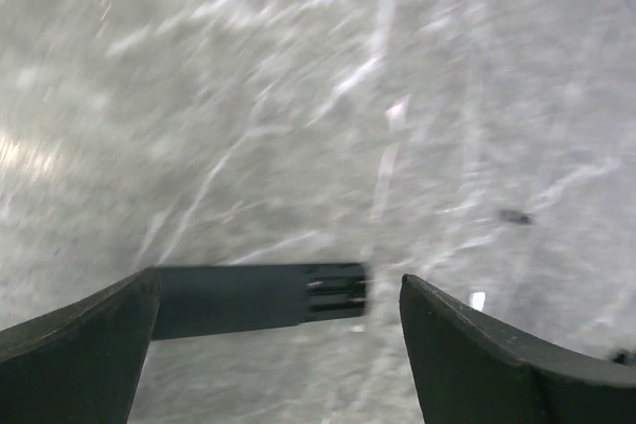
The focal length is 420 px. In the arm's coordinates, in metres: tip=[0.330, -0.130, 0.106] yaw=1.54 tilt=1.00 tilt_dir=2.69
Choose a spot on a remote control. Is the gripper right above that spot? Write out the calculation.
Remote control: at (255, 299)
Spot straight below the gripper: (192, 262)
Gap right in the image ≈ 0.036 m
Gap up in the image ≈ -0.022 m
Image right, in the arm's axes = (cos(yaw), sin(yaw)) = (cos(1.54), sin(1.54)) = (0.031, 1.000)
Image up, in the arm's axes = (-sin(yaw), cos(yaw)) = (-1.000, 0.031)
Move = gap right × image right + gap up × image up = 0.036 × (0.031, 1.000) + (-0.022) × (-1.000, 0.031) = (0.023, 0.035) m
Goal = tip + move = (0.330, -0.130) + (0.023, 0.035) = (0.353, -0.095) m
Length of the move = √(0.023² + 0.035²) = 0.042 m
Lined up (within 0.02 m)? 0.042 ≥ 0.02, so no
